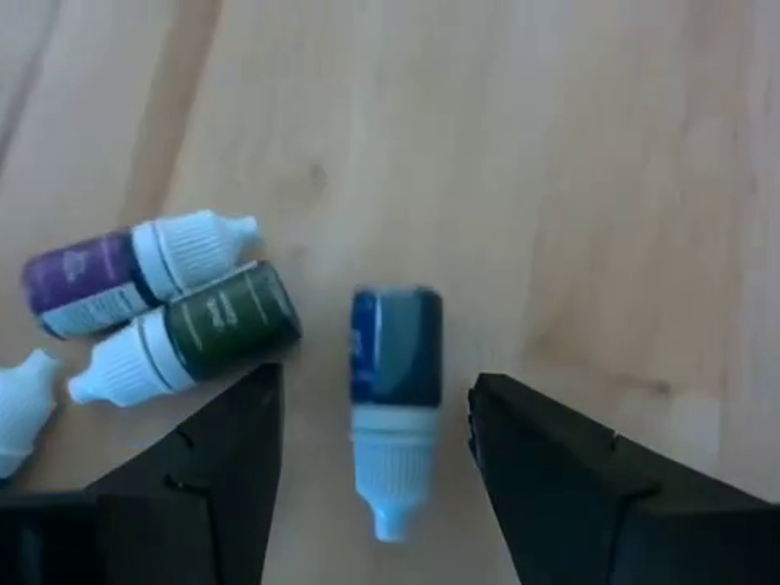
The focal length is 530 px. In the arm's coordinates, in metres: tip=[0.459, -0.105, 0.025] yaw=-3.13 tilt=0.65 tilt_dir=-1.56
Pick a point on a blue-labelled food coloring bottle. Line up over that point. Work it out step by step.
Blue-labelled food coloring bottle: at (390, 382)
Where the gripper would land: (383, 389)
Offset right in the picture: about 0.001 m
Offset up in the picture: about 0.000 m
Picture right, in the arm's axes = (cos(yaw), sin(yaw)) = (cos(-3.13), sin(-3.13)) = (-1.000, -0.012)
Picture up, in the arm's axes = (-sin(yaw), cos(yaw)) = (0.012, -1.000)
Move = offset right * picture right + offset up * picture up = 0.001 * (-1.000, -0.012) + 0.000 * (0.012, -1.000) = (-0.001, 0.000) m
New position = tip + move = (0.459, -0.105) + (-0.001, 0.000) = (0.458, -0.105) m
Distance to move = sqrt((-0.001)^2 + 0.000^2) = 0.001 m
Already lined up (within 0.02 m)? 0.001 < 0.02, so yes
